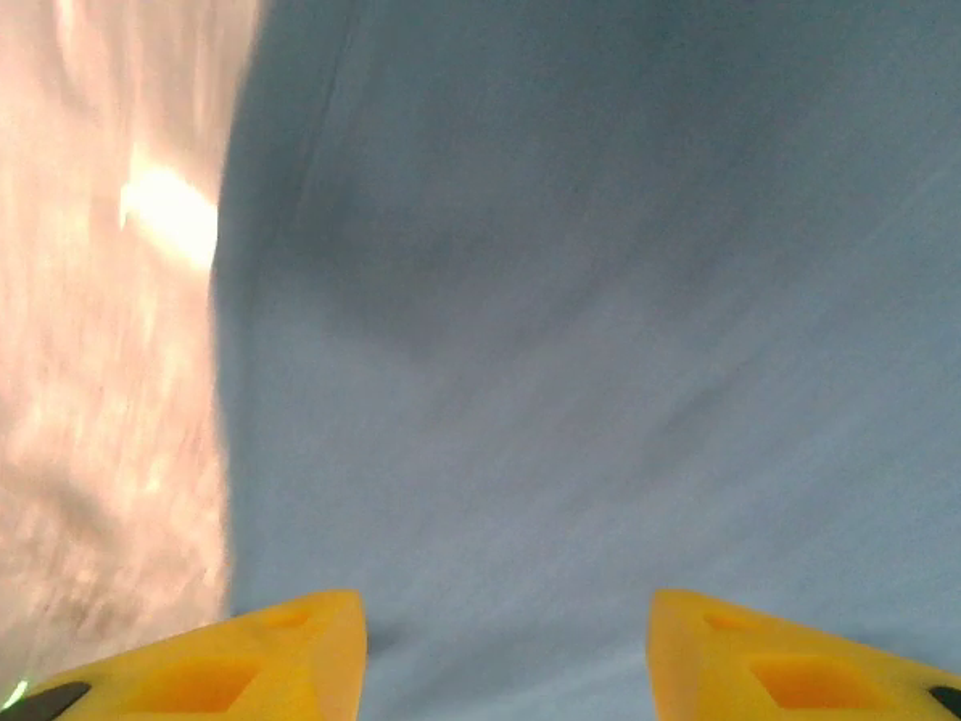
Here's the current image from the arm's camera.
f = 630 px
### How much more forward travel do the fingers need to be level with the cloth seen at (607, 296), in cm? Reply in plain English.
The forward offset of the cloth seen at (607, 296) from the gripper's fingertips along the gripper's pointing direction is 5.2 cm.

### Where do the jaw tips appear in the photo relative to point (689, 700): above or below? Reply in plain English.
In the photo, the jaw tips are above point (689, 700).

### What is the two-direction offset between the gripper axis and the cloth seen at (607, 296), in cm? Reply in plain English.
Aligning the claw with the cloth seen at (607, 296) in the tool frame takes 2.0 cm to the right and 3.4 cm up.

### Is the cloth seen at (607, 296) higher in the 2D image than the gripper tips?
Yes.

